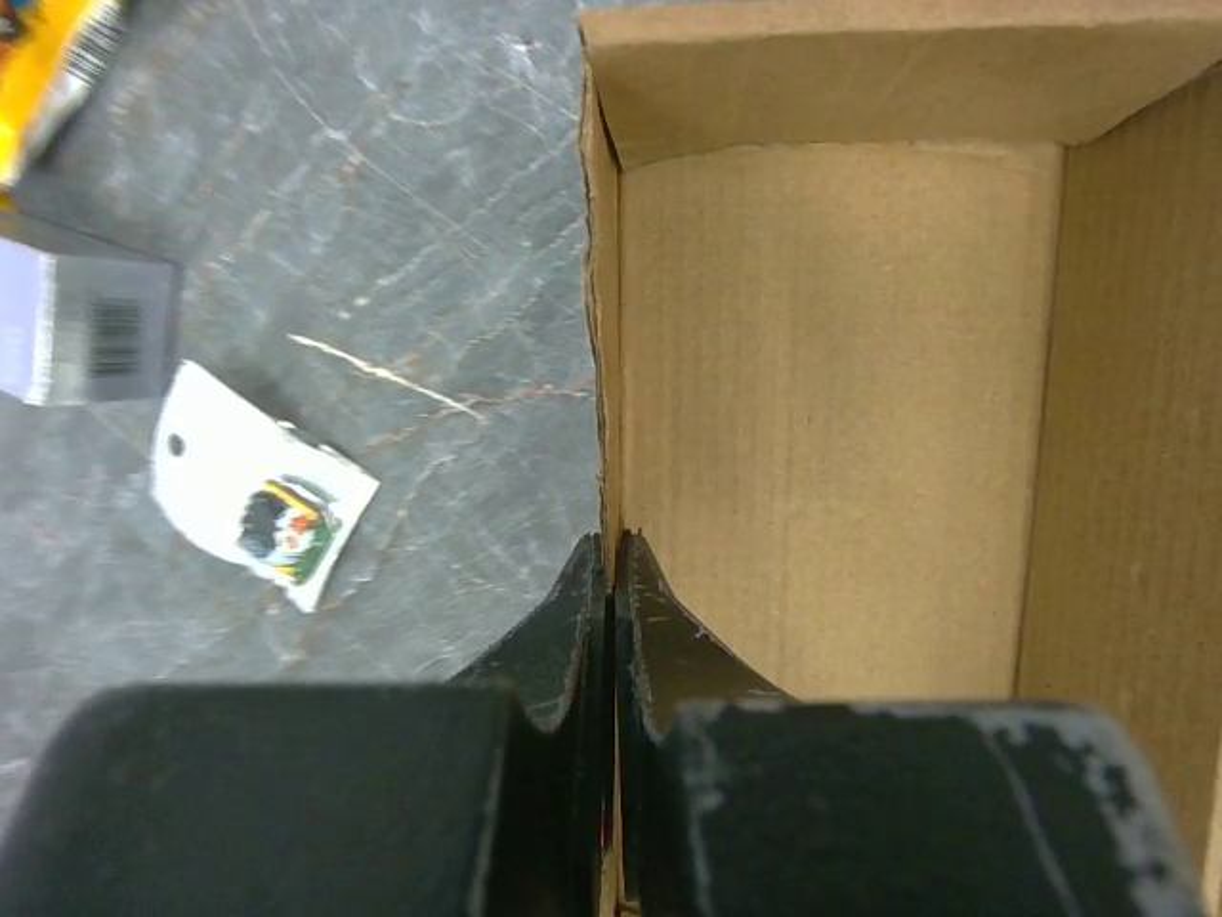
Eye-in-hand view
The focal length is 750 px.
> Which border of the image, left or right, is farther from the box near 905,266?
Left.
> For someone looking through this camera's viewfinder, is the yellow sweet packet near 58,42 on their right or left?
Left.
